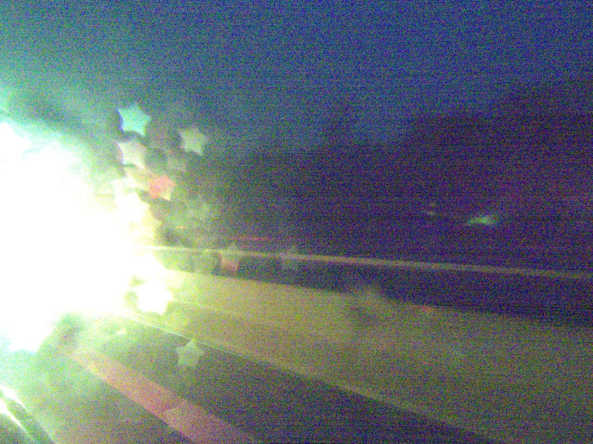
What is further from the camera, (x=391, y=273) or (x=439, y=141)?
(x=439, y=141)

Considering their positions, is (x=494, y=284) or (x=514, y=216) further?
(x=514, y=216)

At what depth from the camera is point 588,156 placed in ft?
87.7

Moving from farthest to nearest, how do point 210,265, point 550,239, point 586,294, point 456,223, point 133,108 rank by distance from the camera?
point 456,223 → point 550,239 → point 210,265 → point 586,294 → point 133,108

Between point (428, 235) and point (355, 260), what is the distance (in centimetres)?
2238

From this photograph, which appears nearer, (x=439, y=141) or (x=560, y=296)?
(x=560, y=296)

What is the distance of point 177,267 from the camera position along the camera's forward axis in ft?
28.9

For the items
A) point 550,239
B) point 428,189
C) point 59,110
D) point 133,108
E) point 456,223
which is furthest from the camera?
point 428,189

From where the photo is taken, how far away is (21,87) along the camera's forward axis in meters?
1.25

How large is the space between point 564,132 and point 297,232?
23.4m

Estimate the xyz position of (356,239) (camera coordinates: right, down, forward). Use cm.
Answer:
(488, 141, 2967)

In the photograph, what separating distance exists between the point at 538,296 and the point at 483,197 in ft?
86.4

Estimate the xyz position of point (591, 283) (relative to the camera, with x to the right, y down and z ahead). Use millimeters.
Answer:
(2960, 599, 3642)

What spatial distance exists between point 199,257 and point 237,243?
3089 centimetres

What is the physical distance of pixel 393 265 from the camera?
5.09 metres

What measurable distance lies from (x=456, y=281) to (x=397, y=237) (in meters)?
23.6

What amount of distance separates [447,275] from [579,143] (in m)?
27.1

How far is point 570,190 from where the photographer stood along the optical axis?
2551 cm

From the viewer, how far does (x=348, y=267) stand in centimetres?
562

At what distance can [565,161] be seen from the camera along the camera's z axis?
89.5 ft

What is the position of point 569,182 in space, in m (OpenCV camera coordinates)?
(20.18, -2.84, 26.87)

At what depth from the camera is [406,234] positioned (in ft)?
96.4

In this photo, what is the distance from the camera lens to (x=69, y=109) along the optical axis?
1.31 metres
